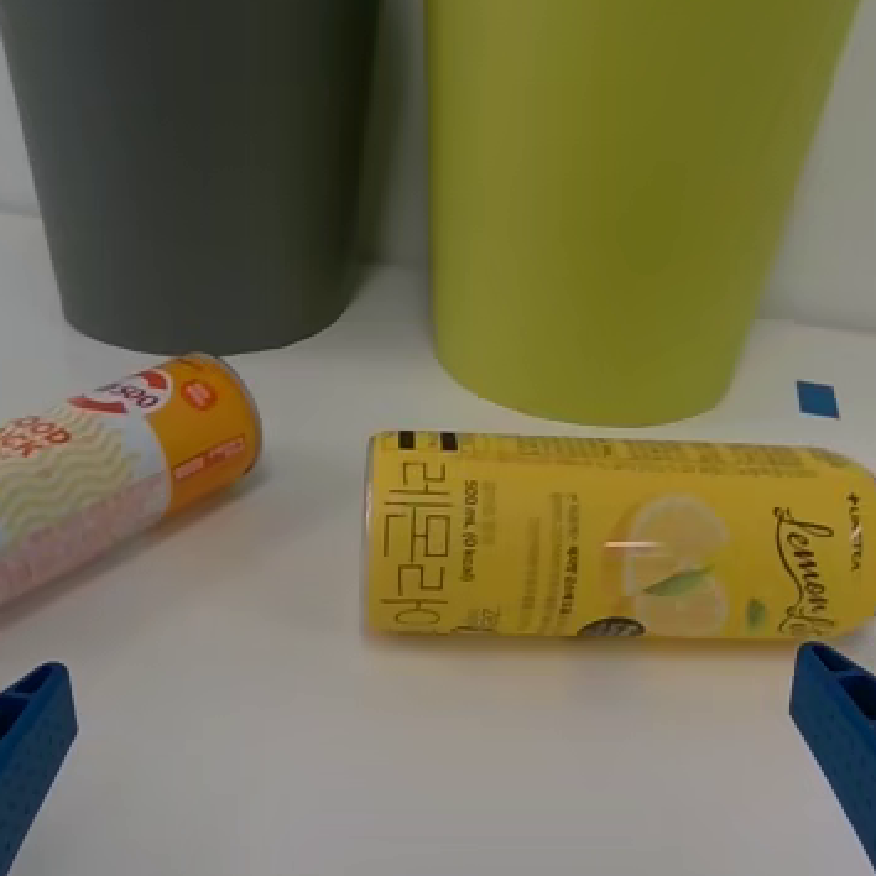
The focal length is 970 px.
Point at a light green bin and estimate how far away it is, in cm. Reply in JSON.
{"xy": [632, 132], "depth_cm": 38.2}
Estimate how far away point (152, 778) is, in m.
0.261
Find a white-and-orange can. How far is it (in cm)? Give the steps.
Position in the image: (48, 491)
Edge pixels: (23, 416), (89, 563)
Size in the image = √((89 - 23)² + (563 - 416)²) = 161 px
Physical size ≈ 5.4 cm
Depth = focal length · physical size / size in the image = 970 · 5.4 / 161 = 32.5 cm
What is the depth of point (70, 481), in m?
0.309
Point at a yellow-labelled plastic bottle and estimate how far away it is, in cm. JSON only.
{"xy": [664, 540], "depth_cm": 29.0}
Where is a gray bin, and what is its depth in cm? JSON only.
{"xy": [179, 80], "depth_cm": 41.7}
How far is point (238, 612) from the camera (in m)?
0.322
